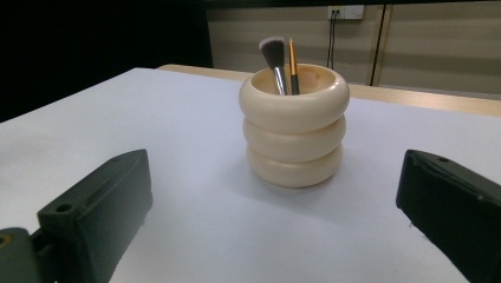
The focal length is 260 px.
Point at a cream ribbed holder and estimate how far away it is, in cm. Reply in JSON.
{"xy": [294, 124], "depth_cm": 20.8}
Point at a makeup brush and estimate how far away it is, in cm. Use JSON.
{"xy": [272, 44], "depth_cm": 25.5}
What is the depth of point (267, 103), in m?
0.213
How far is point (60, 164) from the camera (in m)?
0.332
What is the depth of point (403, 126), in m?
0.327
